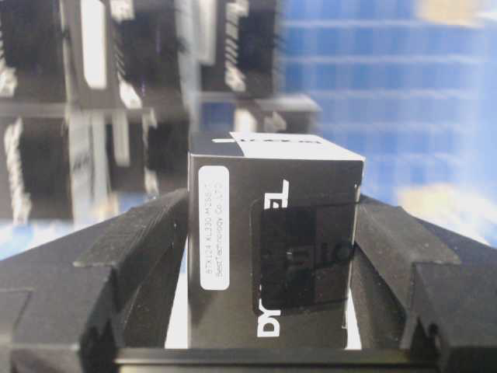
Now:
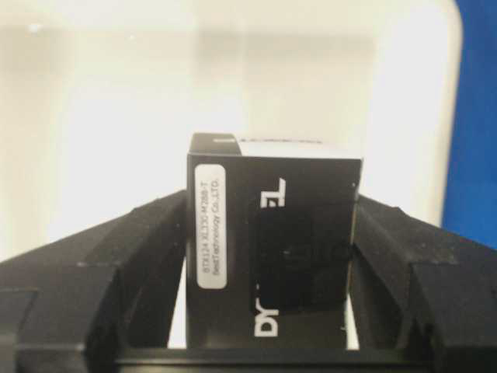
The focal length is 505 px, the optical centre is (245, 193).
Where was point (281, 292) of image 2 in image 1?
moved
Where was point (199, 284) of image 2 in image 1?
moved
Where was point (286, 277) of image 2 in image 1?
moved
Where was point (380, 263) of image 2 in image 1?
on the gripper
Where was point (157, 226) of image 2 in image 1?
on the gripper
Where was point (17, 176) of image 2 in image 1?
out of view
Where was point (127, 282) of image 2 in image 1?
on the gripper
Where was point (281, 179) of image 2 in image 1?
moved
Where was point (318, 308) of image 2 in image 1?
moved
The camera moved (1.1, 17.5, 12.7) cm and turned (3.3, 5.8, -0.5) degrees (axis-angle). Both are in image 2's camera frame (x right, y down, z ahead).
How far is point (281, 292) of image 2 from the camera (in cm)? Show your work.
Same point in image 1: it moved, so can't triangulate
Estimated depth ≈ 14.0 cm
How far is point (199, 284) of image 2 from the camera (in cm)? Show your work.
Same point in image 1: it moved, so can't triangulate
Estimated depth ≈ 13.8 cm
